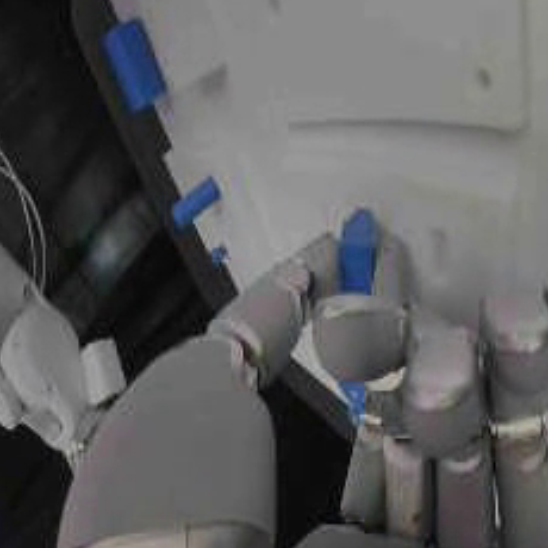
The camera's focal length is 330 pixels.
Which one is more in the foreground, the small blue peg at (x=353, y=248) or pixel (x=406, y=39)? Pixel (x=406, y=39)
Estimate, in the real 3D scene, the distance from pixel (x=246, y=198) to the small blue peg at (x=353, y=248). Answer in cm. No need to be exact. Around 13 centimeters
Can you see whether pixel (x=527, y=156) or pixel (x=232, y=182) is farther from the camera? Pixel (x=232, y=182)
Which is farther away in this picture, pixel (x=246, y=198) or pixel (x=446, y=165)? Pixel (x=246, y=198)
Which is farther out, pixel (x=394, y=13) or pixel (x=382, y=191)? Pixel (x=382, y=191)
